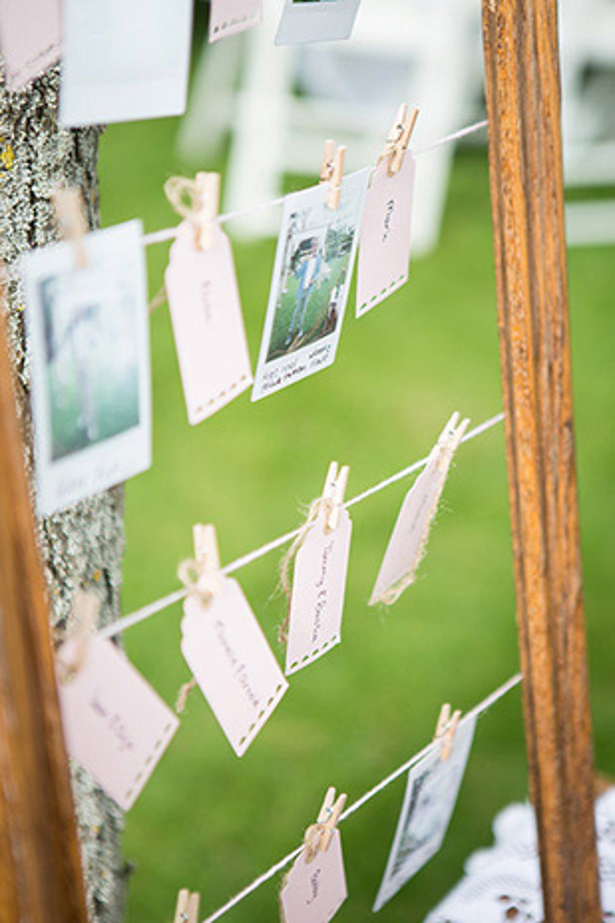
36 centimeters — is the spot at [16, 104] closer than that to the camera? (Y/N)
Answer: N
